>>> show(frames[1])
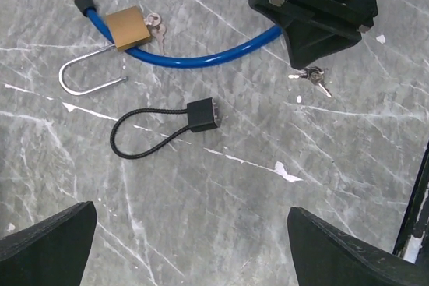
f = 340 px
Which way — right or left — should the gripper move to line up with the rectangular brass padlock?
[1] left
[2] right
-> [1]
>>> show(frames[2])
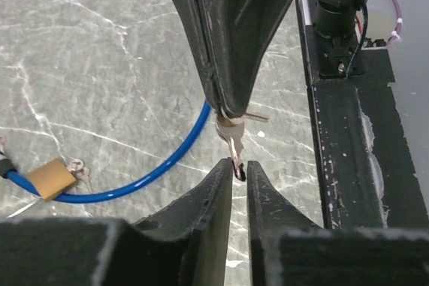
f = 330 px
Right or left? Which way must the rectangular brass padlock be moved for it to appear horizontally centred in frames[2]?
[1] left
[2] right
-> [2]
